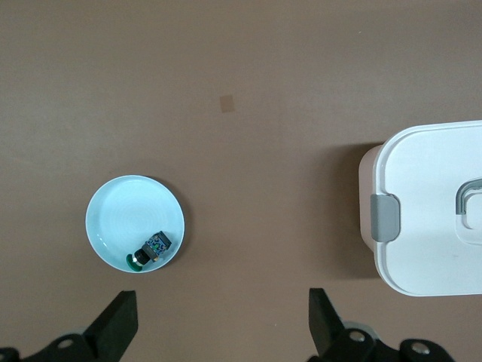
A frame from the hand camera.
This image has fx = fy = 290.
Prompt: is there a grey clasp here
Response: Yep

